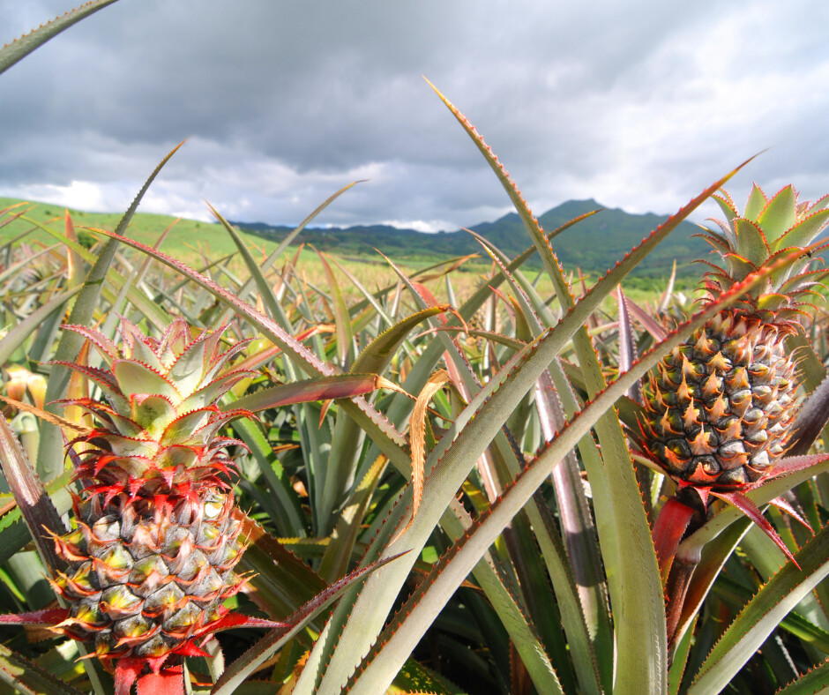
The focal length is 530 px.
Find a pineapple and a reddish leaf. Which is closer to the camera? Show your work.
Pineapple: at (152, 499), depth ≈ 33.0 cm
Reddish leaf: at (755, 518), depth ≈ 40.0 cm
Depths: 33.0 < 40.0
Answer: pineapple
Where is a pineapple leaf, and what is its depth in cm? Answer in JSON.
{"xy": [77, 340], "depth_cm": 49.4}
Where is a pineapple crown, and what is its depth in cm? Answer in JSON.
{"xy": [157, 410], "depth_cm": 33.0}
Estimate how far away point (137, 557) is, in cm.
32.2
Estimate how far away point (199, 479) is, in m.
0.345
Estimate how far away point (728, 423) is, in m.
0.484
